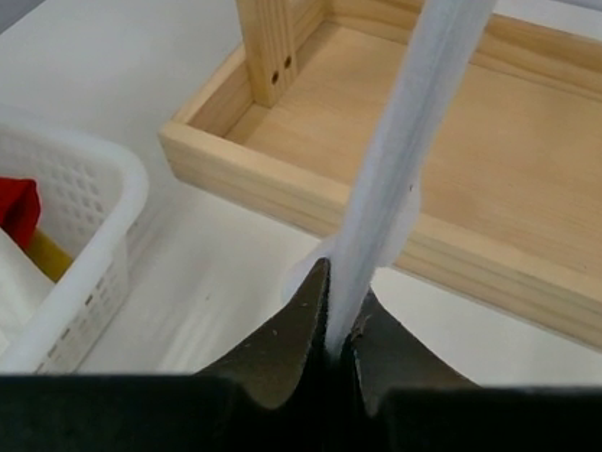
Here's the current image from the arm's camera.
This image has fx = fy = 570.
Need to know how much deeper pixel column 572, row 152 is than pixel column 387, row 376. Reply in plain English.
It's 34.6 cm farther away.

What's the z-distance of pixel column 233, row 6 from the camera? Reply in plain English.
The camera is 57.5 cm from pixel column 233, row 6.

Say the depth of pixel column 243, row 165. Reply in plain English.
Pixel column 243, row 165 sits about 38.2 cm away.

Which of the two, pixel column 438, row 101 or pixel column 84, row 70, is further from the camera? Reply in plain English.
Pixel column 84, row 70, I'd say.

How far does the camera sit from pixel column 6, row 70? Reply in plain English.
I'd say 54.2 cm.

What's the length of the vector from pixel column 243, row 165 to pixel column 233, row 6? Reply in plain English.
26.8 cm

